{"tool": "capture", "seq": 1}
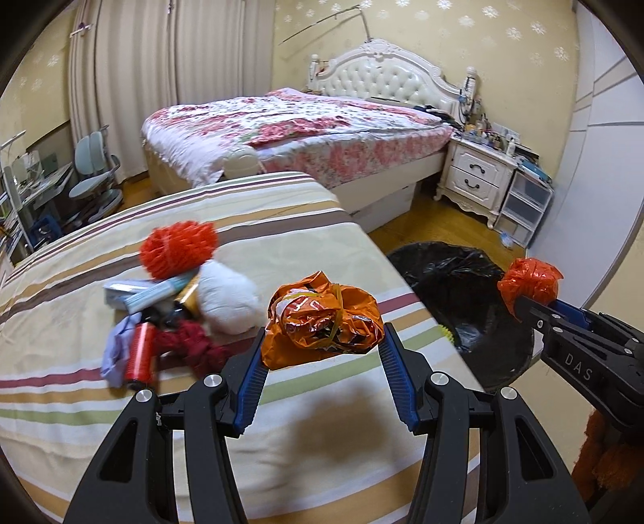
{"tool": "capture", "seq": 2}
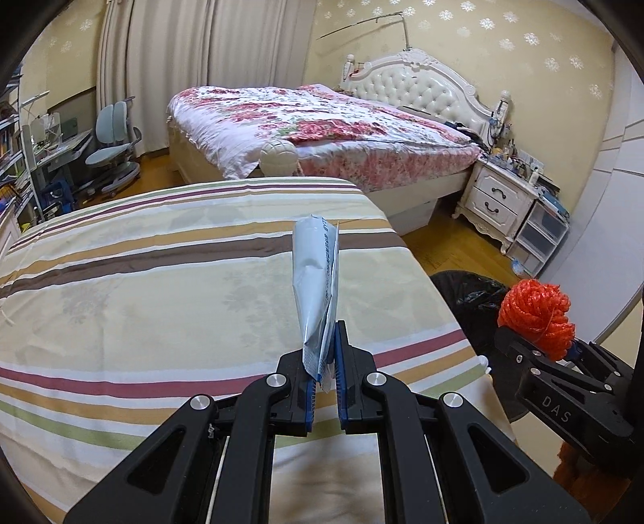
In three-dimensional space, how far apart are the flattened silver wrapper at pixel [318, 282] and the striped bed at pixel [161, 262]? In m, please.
0.20 metres
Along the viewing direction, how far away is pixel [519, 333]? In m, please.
0.13 metres
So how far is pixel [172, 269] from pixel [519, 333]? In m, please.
0.30 metres
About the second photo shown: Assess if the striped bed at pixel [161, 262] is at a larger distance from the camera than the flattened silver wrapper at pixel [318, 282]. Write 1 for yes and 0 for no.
1
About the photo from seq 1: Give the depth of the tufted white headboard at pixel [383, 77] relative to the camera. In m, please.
1.76 metres
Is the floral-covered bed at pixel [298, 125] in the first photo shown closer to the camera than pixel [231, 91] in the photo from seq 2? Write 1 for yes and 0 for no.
1
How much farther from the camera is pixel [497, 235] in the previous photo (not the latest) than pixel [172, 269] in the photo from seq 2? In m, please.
1.28 metres
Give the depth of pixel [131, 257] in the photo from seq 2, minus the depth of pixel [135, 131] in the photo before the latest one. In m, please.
-1.45 metres
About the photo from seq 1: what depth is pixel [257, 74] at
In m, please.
2.27 metres
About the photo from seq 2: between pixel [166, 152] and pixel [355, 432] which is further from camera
pixel [166, 152]
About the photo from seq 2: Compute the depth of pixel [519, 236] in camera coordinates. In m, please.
1.40 metres
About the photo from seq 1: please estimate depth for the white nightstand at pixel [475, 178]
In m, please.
1.44 metres
